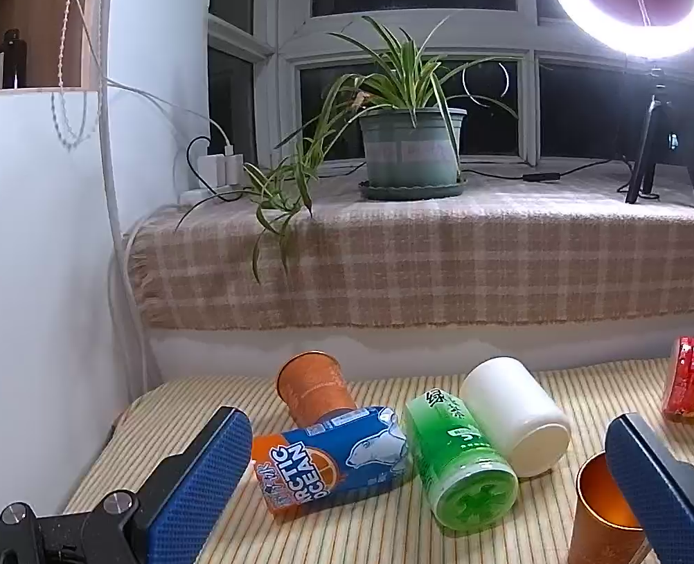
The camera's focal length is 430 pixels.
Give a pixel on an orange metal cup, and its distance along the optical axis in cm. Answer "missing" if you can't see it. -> x=602, y=531, 17.2 centimetres
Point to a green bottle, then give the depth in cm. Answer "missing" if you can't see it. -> x=458, y=465, 26.3 centimetres
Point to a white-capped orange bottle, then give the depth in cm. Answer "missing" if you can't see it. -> missing
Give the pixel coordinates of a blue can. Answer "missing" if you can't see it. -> x=330, y=472
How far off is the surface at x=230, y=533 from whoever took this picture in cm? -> 29.0 centimetres
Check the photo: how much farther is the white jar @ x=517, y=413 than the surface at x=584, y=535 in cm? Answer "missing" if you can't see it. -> 11.7 centimetres
